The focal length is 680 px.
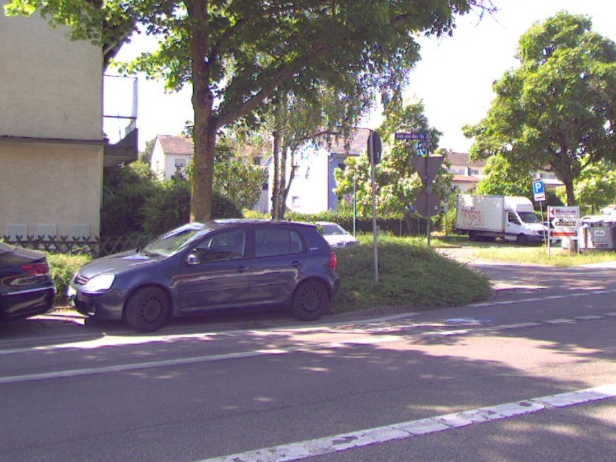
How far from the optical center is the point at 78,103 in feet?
59.0

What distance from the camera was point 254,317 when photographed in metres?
10.3

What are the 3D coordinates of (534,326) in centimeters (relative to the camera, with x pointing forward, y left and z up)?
(899, -297, -119)

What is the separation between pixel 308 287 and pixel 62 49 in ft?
36.6

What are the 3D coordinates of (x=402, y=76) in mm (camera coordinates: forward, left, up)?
(22367, -3140, 4906)

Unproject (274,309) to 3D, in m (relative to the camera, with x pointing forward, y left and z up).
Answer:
(10.89, 0.53, -1.21)

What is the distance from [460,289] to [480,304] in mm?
1287

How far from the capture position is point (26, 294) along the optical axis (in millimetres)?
8720

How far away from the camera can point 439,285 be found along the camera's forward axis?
12.7 metres

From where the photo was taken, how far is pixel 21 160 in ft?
57.3

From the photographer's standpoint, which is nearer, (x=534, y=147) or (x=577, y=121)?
(x=534, y=147)

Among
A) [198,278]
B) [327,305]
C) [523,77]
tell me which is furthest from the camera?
[523,77]

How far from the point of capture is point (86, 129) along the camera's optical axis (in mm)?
18089

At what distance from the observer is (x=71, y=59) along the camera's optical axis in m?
17.9

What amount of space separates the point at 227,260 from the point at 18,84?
1063 cm

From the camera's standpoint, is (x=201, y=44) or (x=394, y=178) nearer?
(x=201, y=44)

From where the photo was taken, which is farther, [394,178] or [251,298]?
[394,178]

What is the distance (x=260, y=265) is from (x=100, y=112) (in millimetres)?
11206

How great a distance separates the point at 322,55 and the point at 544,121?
19.6 meters

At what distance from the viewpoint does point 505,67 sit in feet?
91.1

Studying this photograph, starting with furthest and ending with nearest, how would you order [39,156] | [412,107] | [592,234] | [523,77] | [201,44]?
[412,107]
[592,234]
[523,77]
[39,156]
[201,44]

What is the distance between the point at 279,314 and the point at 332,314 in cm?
85

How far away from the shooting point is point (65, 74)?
58.5 feet
